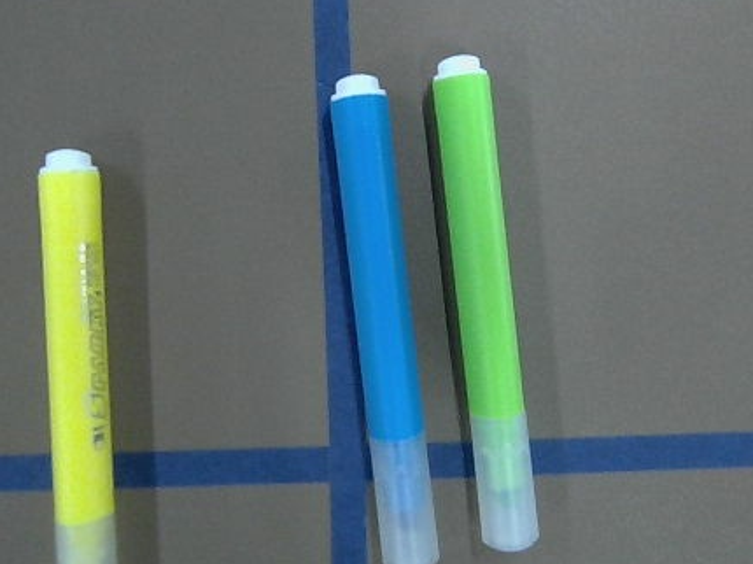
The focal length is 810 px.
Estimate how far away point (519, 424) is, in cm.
21.5
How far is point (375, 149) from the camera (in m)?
0.213
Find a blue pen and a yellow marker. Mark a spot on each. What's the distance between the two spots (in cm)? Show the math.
Blue pen: at (359, 104), depth ≈ 21.3 cm
Yellow marker: at (67, 179), depth ≈ 21.1 cm
Gap in the image plane ≈ 7.9 cm
Depth gap = 21.3 - 21.1 = 0.2 cm
Total distance = sqrt(gap in the image plane^2 + depth gap^2) = sqrt(7.9^2 + 0.2^2) = 7.9 cm
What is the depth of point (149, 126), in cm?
22.6
